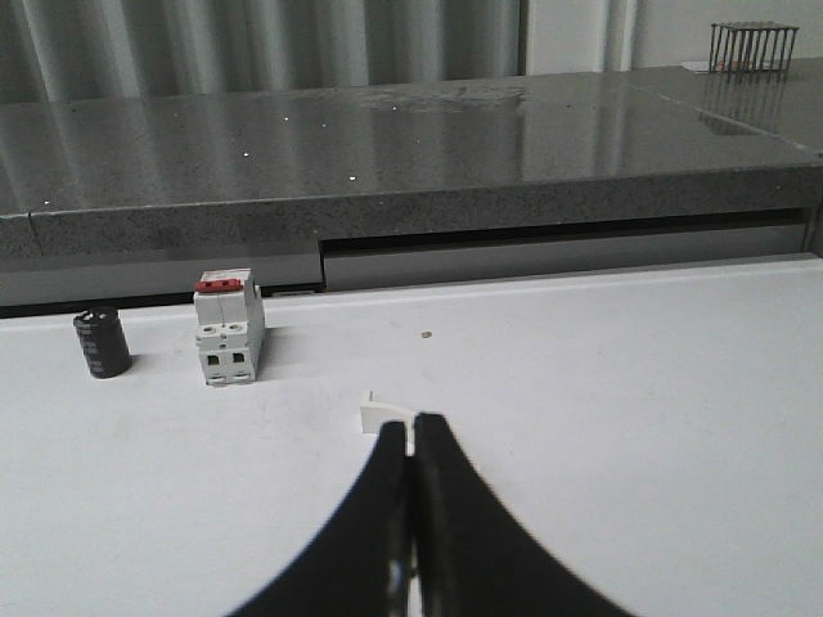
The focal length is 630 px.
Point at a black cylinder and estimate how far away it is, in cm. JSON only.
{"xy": [98, 328], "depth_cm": 46.2}
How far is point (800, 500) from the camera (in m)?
0.342
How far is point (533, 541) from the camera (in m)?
0.075
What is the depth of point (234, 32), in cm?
101.4
